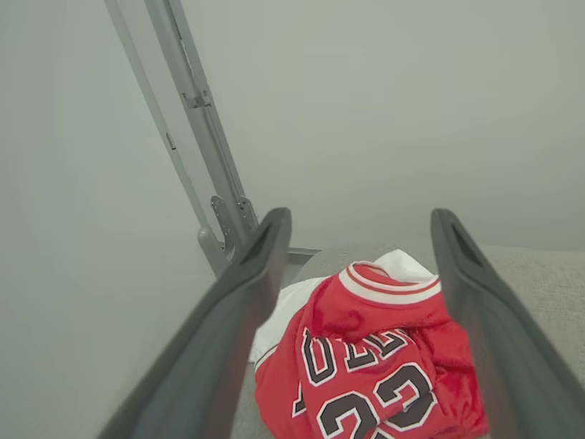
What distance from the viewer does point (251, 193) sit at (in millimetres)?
838

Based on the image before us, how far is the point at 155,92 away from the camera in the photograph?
0.645 meters

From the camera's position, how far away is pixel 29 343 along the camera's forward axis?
0.464 m

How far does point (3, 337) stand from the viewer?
0.437 m

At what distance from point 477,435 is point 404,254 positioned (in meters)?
0.191

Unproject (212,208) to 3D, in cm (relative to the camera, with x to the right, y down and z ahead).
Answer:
(-17.7, -2.6, 82.4)

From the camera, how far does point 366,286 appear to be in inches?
12.42

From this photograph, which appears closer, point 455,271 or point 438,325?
point 455,271

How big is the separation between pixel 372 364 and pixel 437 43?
19.01 inches

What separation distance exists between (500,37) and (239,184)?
1.960ft

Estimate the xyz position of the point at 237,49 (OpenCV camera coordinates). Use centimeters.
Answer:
(-9.9, -30.9, 63.8)

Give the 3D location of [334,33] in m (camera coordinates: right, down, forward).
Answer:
(0.067, -0.308, 0.557)

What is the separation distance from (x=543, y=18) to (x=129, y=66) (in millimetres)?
637

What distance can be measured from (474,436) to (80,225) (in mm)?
529

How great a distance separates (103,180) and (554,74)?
69.8 cm

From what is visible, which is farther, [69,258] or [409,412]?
[69,258]

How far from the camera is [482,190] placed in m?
0.615

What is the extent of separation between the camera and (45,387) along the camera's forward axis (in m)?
0.479

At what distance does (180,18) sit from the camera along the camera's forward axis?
0.636 metres

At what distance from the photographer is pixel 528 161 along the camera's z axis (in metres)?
0.553

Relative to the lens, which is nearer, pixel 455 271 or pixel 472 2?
pixel 455 271

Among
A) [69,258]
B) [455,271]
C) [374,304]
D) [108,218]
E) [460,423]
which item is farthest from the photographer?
[108,218]

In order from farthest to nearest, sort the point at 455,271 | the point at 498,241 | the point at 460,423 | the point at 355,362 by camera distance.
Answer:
1. the point at 498,241
2. the point at 355,362
3. the point at 460,423
4. the point at 455,271
